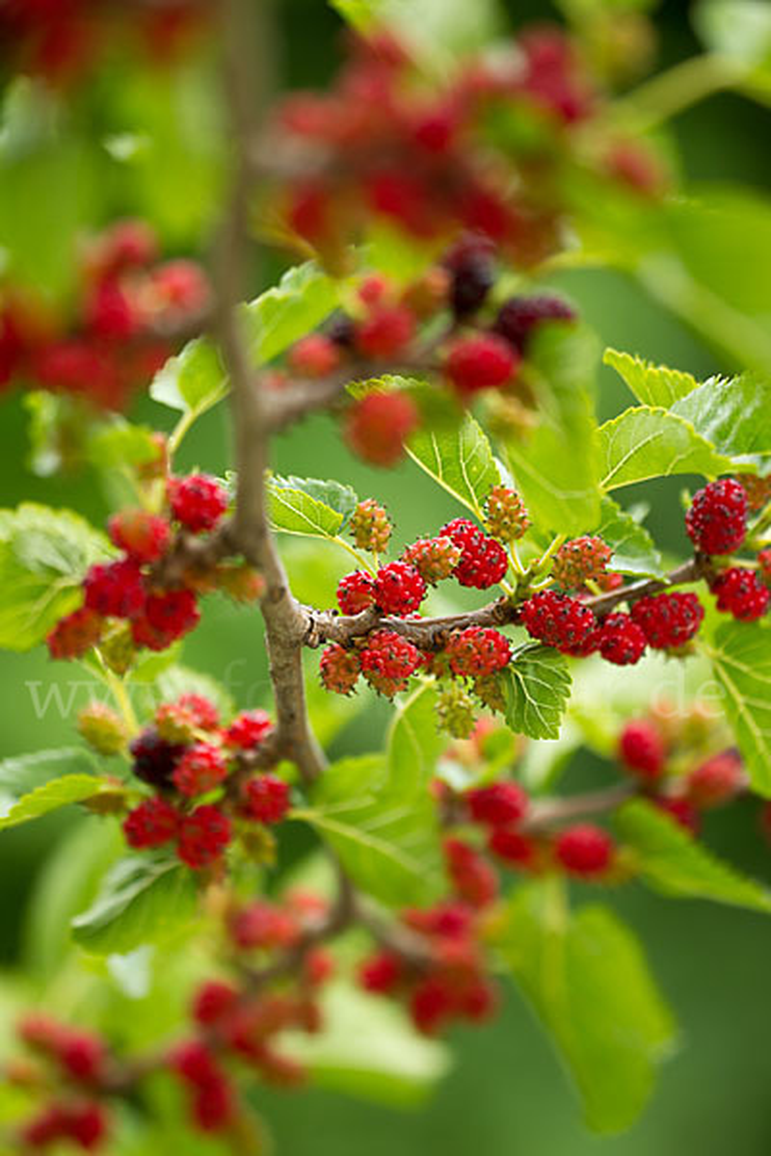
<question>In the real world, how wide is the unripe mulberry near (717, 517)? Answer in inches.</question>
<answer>0.4</answer>
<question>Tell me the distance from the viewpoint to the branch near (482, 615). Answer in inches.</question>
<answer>14.3</answer>
